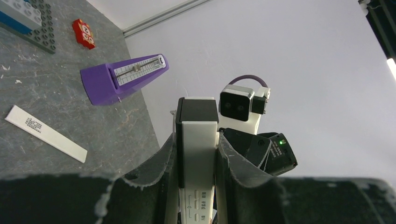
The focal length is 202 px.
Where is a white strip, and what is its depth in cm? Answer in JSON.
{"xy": [46, 134], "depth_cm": 33.4}
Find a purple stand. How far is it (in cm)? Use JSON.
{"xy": [122, 79], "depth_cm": 49.8}
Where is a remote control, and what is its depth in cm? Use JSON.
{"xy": [199, 163], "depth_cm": 11.8}
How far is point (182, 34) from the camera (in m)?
0.890
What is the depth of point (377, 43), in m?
0.768
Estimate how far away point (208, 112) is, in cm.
11.4
